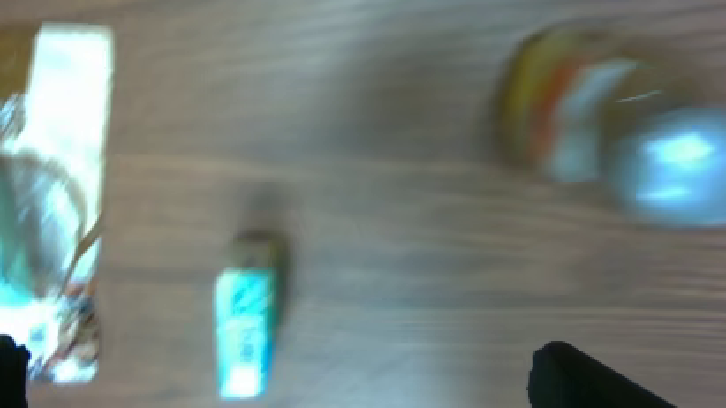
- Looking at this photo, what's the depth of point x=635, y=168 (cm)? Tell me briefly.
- Estimated at 15.3 cm.
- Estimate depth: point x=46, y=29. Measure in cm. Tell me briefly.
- Its depth is about 31.2 cm.
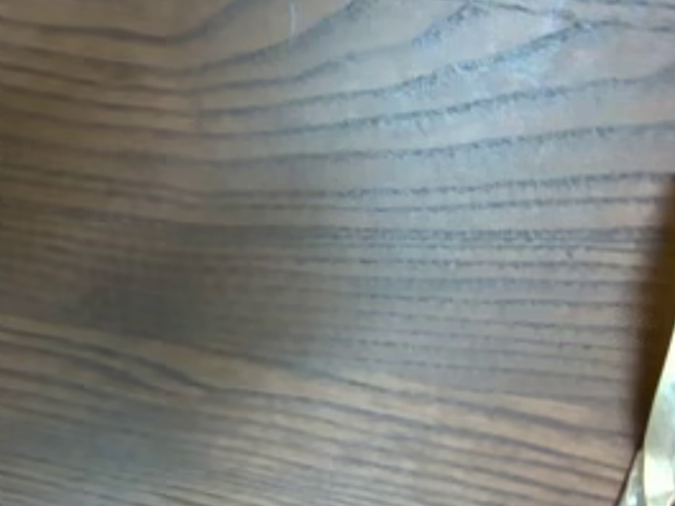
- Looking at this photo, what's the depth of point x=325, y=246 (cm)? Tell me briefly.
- Estimated at 27.6 cm.
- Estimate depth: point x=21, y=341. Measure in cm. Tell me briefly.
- Its depth is about 27.0 cm.
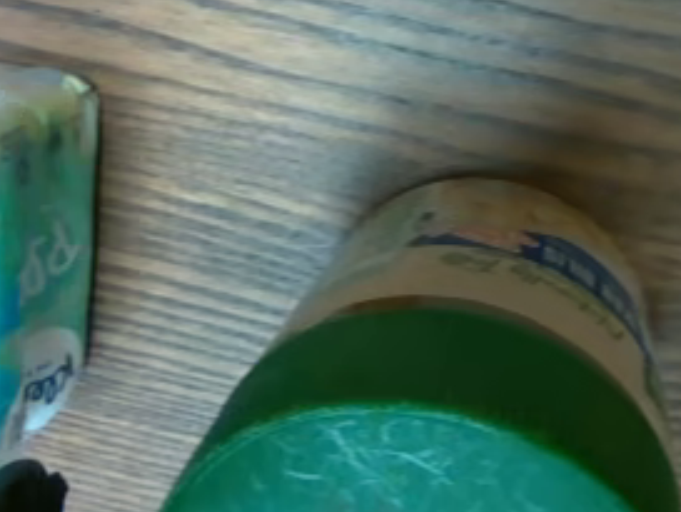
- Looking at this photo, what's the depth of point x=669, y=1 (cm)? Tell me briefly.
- Estimated at 13.7 cm.
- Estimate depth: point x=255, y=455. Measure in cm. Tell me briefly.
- Its depth is about 9.2 cm.
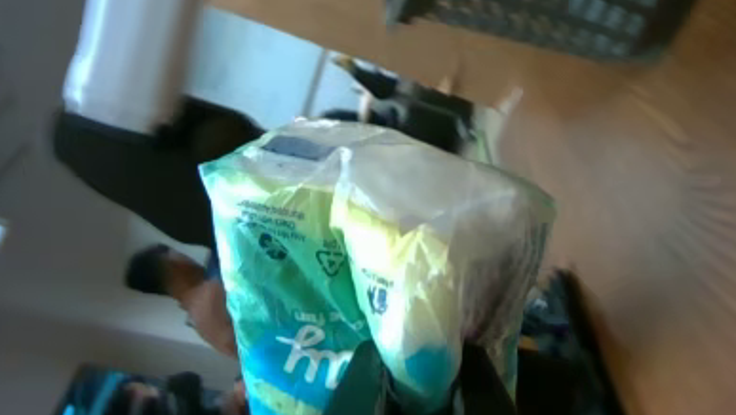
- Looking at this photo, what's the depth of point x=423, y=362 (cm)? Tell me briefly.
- Estimated at 8.5 cm.
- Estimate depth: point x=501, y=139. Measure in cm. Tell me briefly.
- Its depth is about 102.8 cm.
